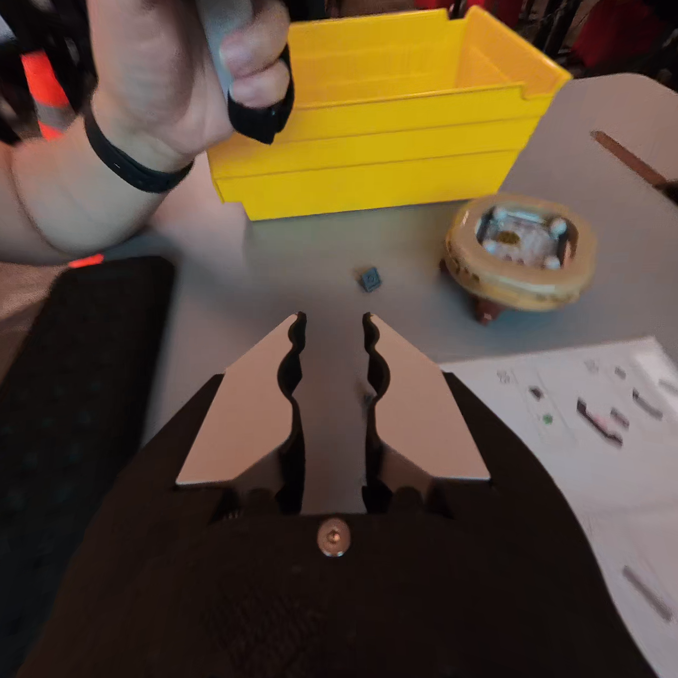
- range to the instruction booklet at (594, 440): 7.0 inches
- Euclidean the instruction booklet at (594, 440)–point (33, 299): 70.2 inches
- point (39, 229) distance to camera: 10.2 inches
- measured depth of point (429, 438): 2.9 inches
- point (33, 299) depth value: 47.1 inches
